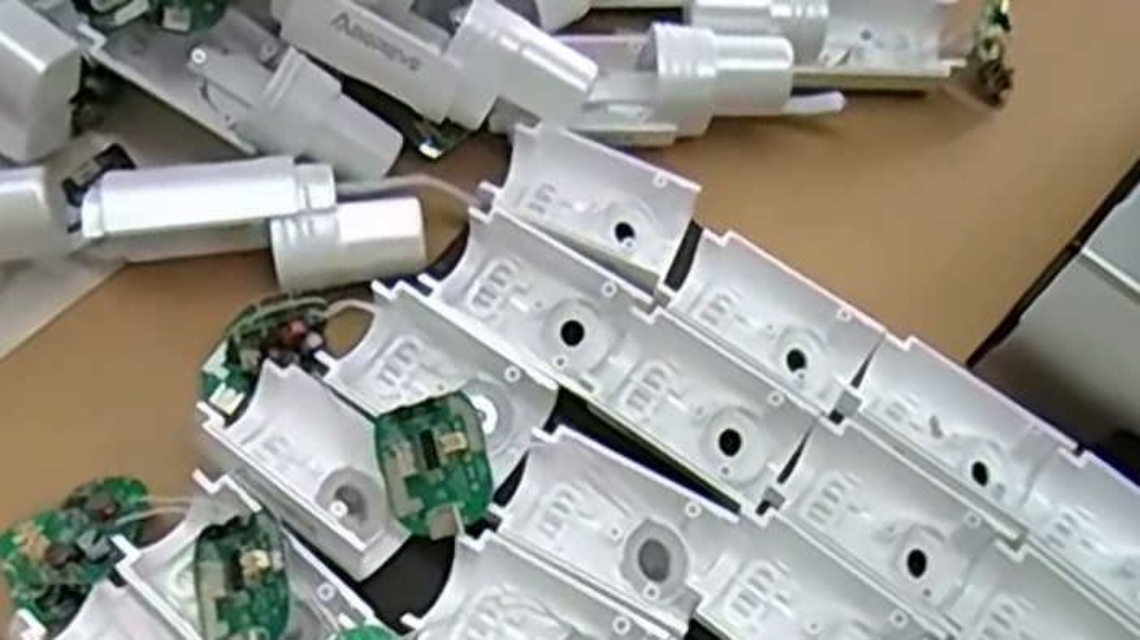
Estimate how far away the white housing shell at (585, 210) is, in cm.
35.7
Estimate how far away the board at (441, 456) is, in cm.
30.2
